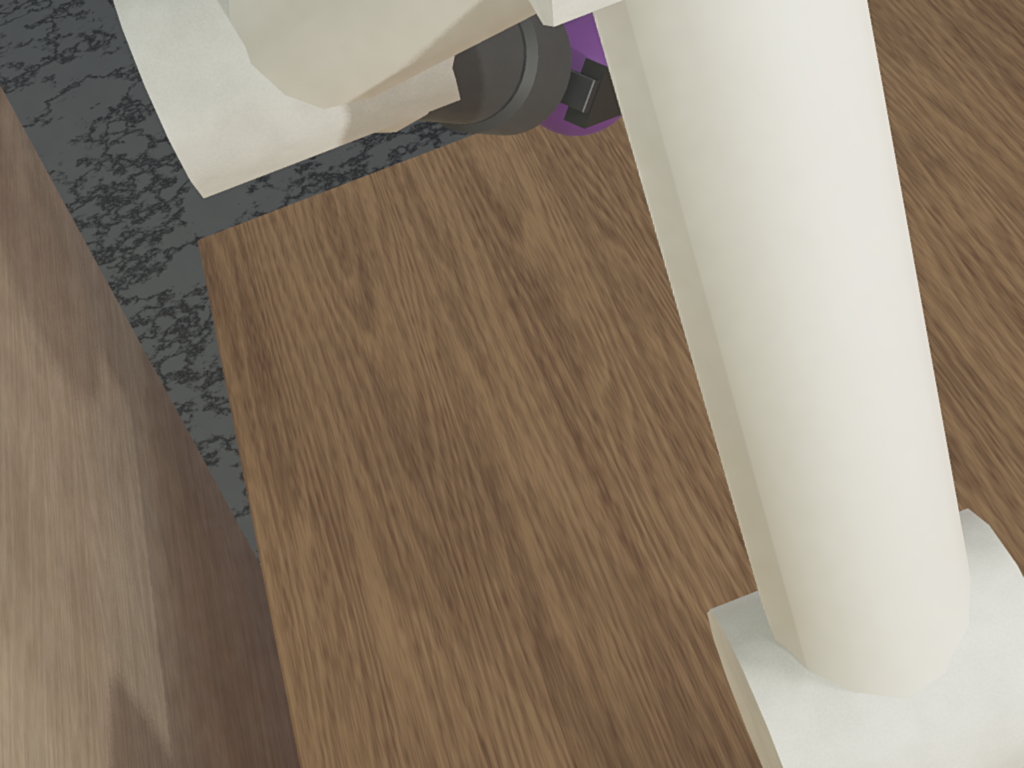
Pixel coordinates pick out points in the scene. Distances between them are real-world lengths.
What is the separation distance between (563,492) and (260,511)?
206mm

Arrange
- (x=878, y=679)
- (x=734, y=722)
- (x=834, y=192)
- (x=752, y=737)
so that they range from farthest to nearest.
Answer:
(x=734, y=722) > (x=752, y=737) > (x=878, y=679) > (x=834, y=192)

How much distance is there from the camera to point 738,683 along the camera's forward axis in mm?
693

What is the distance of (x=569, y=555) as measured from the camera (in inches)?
40.60

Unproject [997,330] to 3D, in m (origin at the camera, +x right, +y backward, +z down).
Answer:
(0.298, -1.073, -0.033)

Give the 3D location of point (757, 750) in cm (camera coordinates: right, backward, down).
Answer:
(10.2, -72.7, 15.2)

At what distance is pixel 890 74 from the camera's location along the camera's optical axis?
1.308 meters

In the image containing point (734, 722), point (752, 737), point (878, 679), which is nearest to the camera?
point (878, 679)

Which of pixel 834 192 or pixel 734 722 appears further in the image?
pixel 734 722

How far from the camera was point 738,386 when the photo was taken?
0.563m

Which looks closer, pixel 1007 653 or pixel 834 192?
pixel 834 192

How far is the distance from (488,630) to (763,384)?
0.480 m

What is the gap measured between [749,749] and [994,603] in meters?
0.275

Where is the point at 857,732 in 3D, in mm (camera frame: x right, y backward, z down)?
(127, -642, 128)

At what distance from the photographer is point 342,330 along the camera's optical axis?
1.257 m

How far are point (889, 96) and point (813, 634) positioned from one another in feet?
2.433

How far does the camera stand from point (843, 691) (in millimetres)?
643

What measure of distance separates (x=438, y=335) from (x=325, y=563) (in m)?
0.211

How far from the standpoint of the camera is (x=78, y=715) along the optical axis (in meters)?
0.891

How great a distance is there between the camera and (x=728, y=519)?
101.8 cm

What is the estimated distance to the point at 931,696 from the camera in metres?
0.643

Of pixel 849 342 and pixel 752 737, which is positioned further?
pixel 752 737

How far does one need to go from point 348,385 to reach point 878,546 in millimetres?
659
